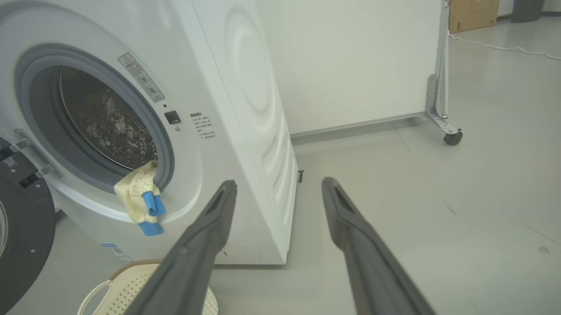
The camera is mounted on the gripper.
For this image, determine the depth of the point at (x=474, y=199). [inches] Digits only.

24.6

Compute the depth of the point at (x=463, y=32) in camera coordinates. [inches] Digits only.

73.7

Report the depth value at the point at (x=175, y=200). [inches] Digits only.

20.1

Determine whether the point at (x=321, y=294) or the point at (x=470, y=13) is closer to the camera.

point at (x=321, y=294)

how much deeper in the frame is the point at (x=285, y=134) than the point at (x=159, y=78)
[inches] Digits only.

16.9

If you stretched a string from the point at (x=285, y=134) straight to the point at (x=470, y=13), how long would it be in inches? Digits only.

86.3

